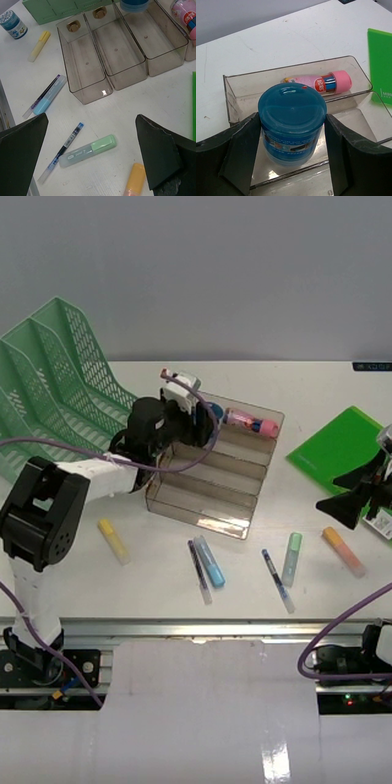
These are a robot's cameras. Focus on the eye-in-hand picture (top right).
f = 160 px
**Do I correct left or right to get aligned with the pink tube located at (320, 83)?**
right

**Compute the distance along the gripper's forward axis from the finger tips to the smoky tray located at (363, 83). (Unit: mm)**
117mm

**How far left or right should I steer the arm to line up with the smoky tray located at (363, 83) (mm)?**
right 117mm

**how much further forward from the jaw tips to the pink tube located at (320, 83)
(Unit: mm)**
115mm

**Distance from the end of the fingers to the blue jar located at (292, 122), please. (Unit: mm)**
20mm

